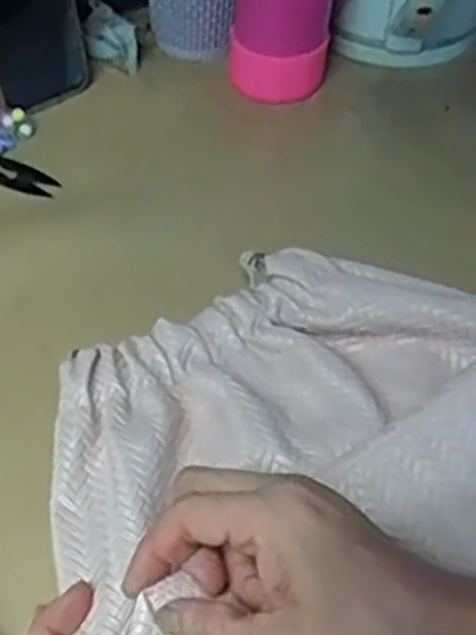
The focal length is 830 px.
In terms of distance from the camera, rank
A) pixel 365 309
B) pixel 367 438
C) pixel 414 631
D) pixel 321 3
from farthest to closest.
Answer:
pixel 321 3 → pixel 365 309 → pixel 367 438 → pixel 414 631

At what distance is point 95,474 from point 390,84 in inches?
17.25

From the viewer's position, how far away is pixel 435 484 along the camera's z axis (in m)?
0.392

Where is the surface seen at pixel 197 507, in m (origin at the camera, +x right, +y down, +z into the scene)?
(-0.016, 0.074, 0.316)

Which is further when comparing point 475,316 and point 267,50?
point 267,50

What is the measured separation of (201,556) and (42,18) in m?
0.462

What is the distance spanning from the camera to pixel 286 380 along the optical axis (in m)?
0.455

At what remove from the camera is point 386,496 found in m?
0.387

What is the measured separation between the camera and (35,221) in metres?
0.580

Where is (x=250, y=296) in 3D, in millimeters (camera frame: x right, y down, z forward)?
(6, -11, 477)

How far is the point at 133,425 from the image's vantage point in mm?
415

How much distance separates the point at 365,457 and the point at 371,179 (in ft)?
1.057

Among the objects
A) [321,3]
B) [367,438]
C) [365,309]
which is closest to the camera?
[367,438]

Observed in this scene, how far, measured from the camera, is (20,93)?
0.659m

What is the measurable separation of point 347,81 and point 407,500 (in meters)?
0.412

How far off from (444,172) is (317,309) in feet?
0.780

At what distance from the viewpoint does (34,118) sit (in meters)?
0.666

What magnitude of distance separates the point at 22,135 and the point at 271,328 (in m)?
0.291

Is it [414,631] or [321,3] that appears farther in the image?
[321,3]

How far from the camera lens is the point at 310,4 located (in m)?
0.622

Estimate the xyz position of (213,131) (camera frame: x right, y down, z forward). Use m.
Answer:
(-0.021, -0.148, 0.679)

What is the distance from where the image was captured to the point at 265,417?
42.7cm

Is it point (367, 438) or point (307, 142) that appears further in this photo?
point (307, 142)
